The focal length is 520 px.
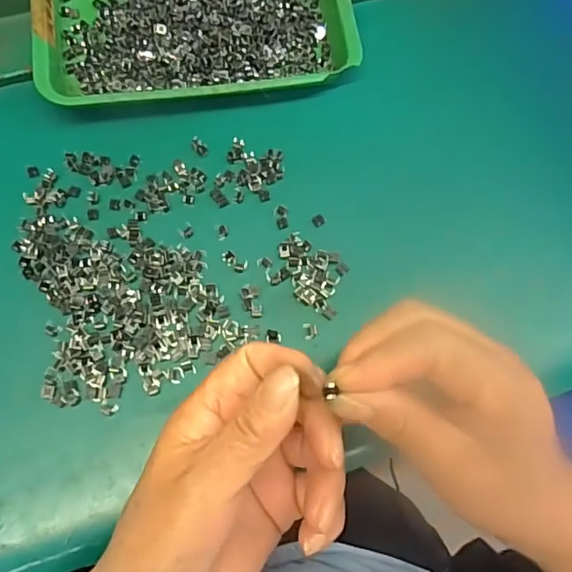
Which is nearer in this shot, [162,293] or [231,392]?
[231,392]

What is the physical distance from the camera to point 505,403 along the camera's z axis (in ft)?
0.671

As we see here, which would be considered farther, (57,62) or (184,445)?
(57,62)

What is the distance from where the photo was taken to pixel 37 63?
12.38 inches

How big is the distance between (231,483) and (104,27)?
0.307m

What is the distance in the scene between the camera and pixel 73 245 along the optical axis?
303 millimetres

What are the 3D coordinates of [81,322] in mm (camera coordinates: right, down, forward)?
(-116, 20, 288)

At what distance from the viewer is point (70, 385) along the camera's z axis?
280 millimetres

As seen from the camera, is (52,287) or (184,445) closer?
(184,445)

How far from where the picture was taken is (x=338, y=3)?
0.351 m

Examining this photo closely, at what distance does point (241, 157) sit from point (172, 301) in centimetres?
10.6

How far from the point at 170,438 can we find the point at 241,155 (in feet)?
0.613

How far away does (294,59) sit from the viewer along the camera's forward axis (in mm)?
355

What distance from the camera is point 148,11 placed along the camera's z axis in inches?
13.44

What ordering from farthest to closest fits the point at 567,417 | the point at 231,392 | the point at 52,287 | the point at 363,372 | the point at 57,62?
the point at 567,417 > the point at 57,62 > the point at 52,287 > the point at 231,392 > the point at 363,372

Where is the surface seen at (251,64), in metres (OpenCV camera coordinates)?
(-0.023, -0.150, 0.341)

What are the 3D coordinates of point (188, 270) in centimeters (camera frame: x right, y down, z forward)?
(-5.8, -1.0, 30.5)

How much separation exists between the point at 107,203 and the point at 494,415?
24.2 centimetres

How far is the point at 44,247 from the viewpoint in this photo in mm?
301

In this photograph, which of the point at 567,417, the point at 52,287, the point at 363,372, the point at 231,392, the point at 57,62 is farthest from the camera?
the point at 567,417

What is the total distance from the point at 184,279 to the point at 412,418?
15.2 cm

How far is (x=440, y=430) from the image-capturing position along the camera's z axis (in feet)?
0.694

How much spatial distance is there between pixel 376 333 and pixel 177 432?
9.4cm
